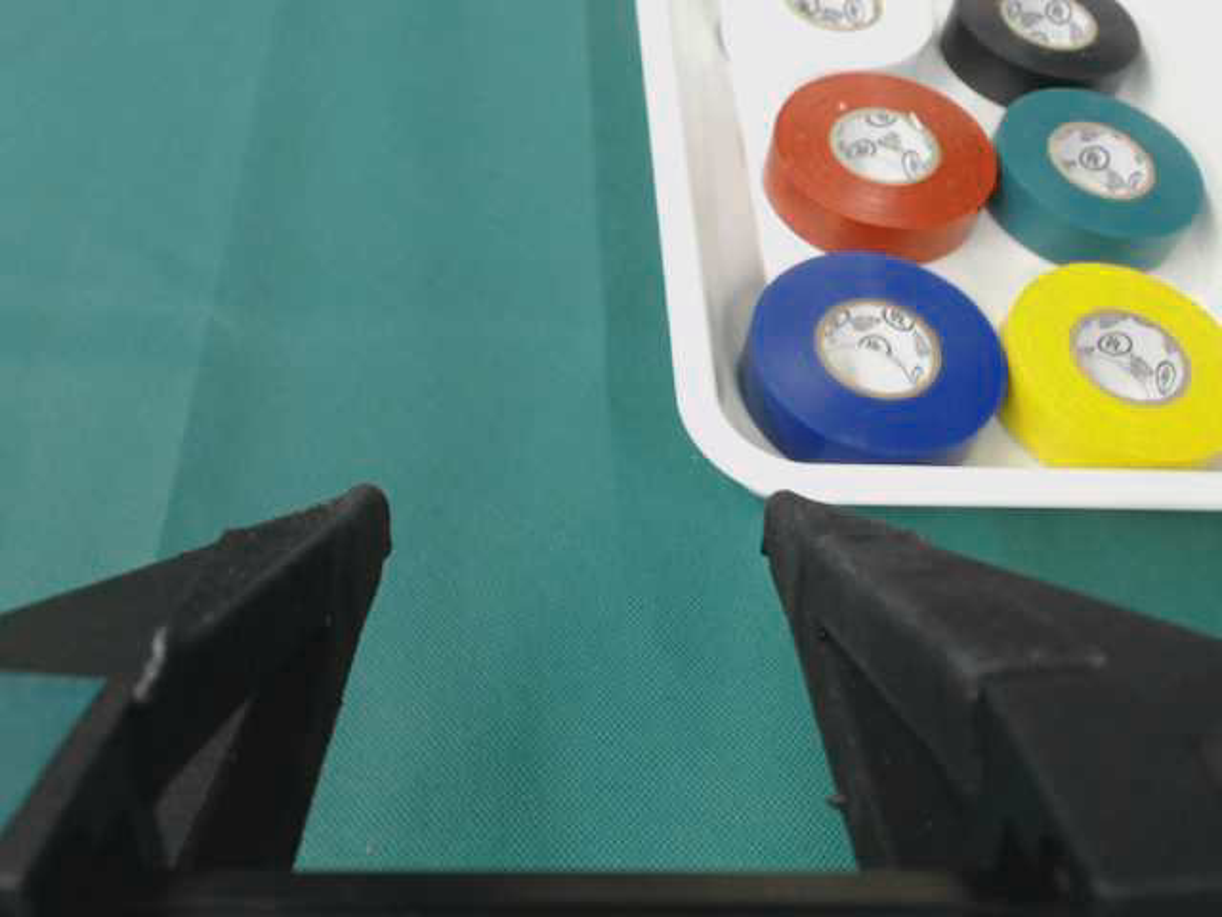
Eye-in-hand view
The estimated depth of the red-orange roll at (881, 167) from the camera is 40.6 cm.
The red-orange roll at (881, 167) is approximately 7.4 cm in width.
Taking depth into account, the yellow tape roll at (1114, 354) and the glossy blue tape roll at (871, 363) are 8.1 cm apart.
